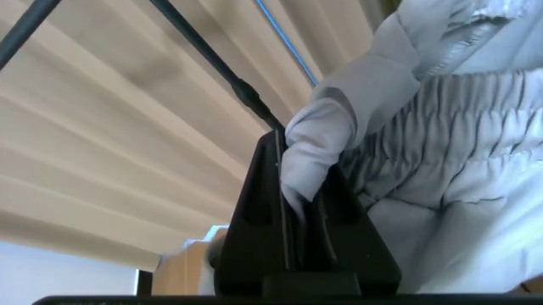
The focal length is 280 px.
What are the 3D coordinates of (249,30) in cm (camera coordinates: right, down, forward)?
(-4.5, -29.9, 65.8)

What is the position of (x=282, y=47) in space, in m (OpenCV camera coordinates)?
(0.037, -0.273, 0.698)

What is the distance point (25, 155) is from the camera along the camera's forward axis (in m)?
0.86

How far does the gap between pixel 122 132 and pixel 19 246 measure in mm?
799

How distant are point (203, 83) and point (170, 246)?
1.17 m

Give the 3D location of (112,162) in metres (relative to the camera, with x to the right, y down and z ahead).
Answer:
(-0.535, 0.028, 0.937)

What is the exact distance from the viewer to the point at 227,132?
3.037 ft

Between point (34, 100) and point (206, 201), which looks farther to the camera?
point (206, 201)

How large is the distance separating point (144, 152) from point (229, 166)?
30.0 centimetres

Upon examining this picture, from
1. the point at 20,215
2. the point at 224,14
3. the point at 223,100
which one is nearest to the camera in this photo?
the point at 224,14

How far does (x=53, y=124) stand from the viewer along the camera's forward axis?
0.78 m

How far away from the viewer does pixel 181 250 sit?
5.244 feet

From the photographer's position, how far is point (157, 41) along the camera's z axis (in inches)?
25.36

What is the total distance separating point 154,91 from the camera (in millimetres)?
751

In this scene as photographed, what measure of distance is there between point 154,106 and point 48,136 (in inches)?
13.50

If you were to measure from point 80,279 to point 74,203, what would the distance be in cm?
44.4

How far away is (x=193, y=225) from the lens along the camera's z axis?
1.40m

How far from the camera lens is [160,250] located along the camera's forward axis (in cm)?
159.5

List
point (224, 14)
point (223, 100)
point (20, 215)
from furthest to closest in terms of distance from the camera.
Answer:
point (20, 215) > point (223, 100) > point (224, 14)

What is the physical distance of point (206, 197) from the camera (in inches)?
47.12

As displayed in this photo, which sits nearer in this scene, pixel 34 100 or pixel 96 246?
pixel 34 100

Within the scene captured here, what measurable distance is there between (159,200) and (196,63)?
688 millimetres

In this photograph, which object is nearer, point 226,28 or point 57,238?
point 226,28
